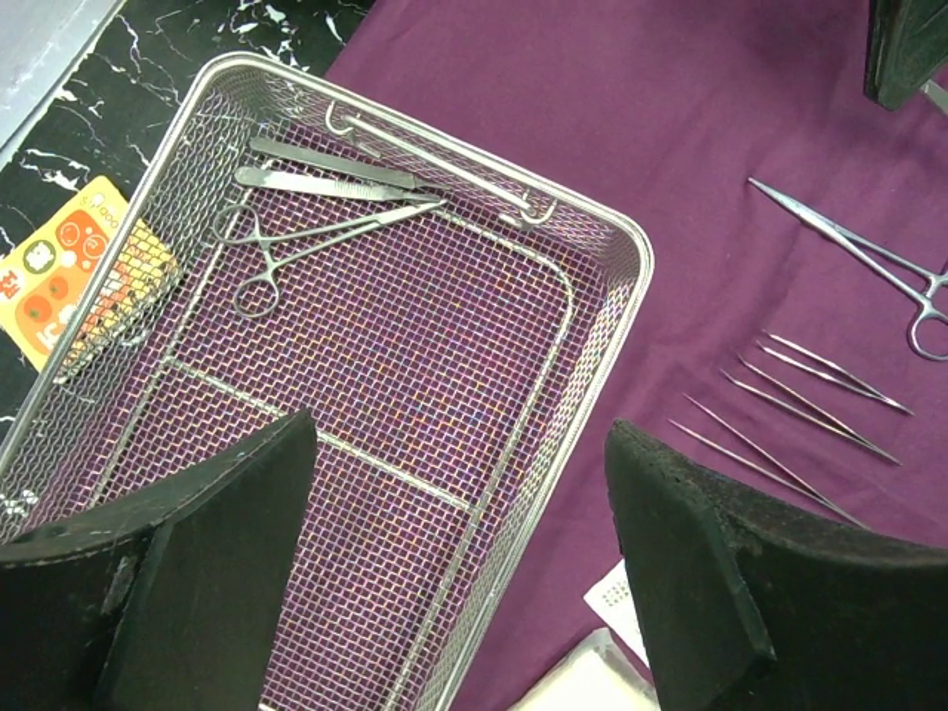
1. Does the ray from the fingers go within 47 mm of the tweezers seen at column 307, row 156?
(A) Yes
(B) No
B
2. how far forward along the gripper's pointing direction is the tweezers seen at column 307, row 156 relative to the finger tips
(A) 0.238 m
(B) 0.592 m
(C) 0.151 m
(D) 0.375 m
A
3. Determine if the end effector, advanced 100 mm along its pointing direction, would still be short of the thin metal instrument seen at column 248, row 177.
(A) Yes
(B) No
A
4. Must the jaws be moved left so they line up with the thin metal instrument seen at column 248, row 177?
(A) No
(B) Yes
B
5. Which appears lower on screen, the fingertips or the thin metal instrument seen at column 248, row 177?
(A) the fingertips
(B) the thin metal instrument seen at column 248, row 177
A
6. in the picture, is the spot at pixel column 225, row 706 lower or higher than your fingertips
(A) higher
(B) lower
B
